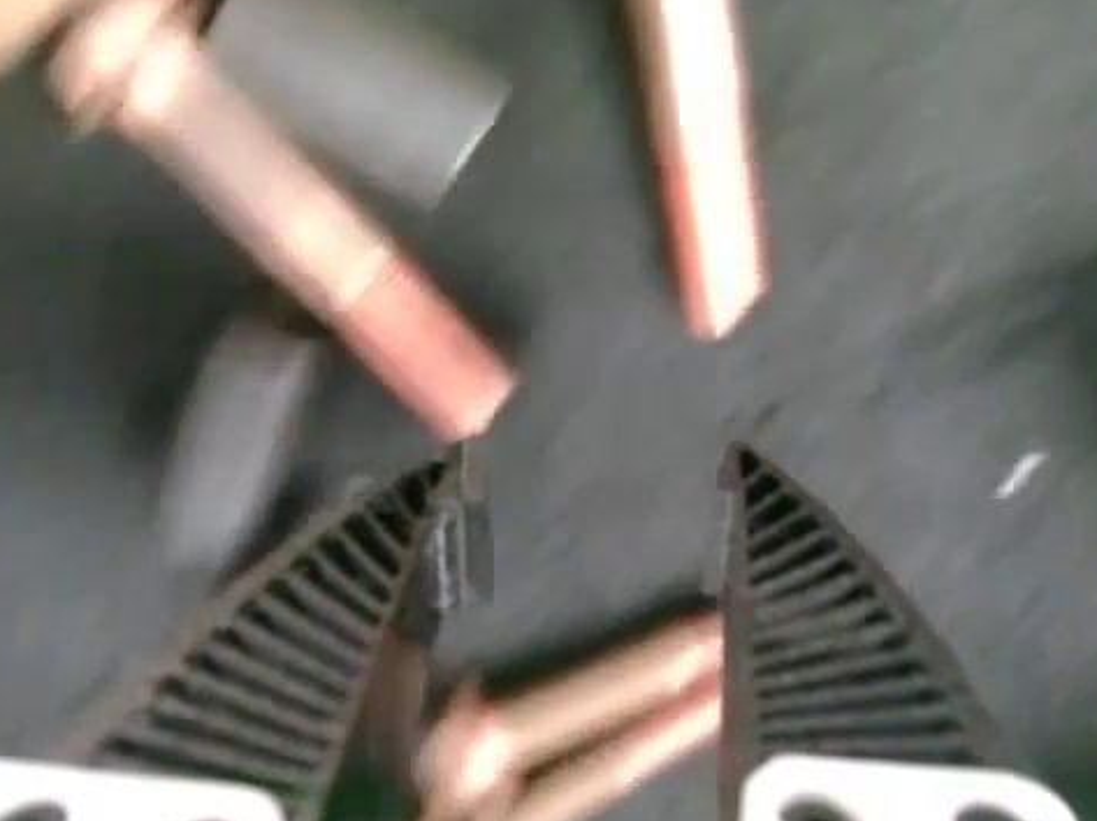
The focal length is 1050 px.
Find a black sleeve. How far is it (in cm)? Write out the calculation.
Position in the image: (356, 82)
Edges: (221, 0), (473, 152)
Size in pixels = sqrt((473 - 221)^2 + (152 - 0)^2) = 294 px
Actual size: about 3.4 cm
Depth = focal length * actual size / size in pixels = 1050 * 3.4 / 294 = 12.1 cm
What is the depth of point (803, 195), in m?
0.140
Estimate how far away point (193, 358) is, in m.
0.149
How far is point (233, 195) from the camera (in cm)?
13.4
